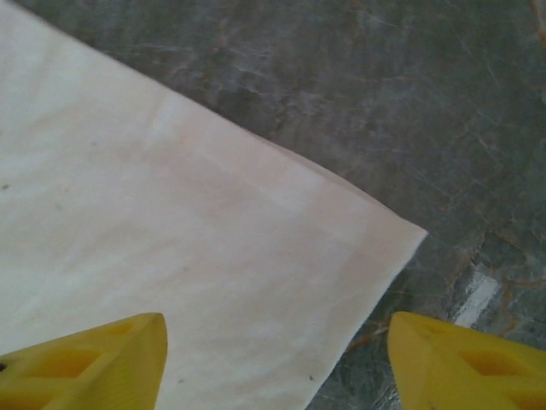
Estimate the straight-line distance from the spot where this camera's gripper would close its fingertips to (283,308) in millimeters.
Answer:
49

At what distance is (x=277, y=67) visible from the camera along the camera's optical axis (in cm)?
15.0

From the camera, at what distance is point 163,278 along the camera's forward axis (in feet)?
0.498

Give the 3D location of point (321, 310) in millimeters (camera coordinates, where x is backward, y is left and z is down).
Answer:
(-139, -19, 45)

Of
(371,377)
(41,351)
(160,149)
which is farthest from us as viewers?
(160,149)

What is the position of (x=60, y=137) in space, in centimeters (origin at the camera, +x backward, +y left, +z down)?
(-16.6, 10.9, -3.2)

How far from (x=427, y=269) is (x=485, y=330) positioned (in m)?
0.031

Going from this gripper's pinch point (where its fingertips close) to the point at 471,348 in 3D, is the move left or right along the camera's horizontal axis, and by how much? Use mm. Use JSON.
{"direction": "right", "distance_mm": 41}

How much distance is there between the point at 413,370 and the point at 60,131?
0.183m

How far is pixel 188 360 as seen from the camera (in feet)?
0.482

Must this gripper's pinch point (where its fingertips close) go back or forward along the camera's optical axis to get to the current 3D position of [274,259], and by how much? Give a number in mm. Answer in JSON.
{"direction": "forward", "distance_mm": 50}

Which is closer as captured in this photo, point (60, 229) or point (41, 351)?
point (41, 351)

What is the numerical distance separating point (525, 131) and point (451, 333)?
0.099 meters

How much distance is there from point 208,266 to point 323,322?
0.055 meters

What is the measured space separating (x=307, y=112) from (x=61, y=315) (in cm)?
15.1

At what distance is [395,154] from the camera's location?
5.45 inches

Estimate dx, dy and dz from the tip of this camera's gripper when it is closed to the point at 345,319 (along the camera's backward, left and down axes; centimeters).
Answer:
(-4.4, -2.8, 1.3)

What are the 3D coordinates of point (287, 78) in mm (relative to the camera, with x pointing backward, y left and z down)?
(-149, -5, -55)

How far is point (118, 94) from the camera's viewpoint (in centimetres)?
16.2

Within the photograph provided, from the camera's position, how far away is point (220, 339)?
14.5cm

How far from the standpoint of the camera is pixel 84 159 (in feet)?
0.535

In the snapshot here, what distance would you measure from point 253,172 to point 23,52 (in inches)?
5.57

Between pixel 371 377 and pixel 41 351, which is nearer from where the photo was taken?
pixel 41 351

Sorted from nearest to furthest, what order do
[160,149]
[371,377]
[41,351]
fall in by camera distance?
[41,351] → [371,377] → [160,149]

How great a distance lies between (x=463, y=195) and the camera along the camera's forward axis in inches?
5.23

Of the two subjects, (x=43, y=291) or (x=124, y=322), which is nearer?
(x=124, y=322)

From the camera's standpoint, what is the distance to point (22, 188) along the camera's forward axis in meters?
0.168
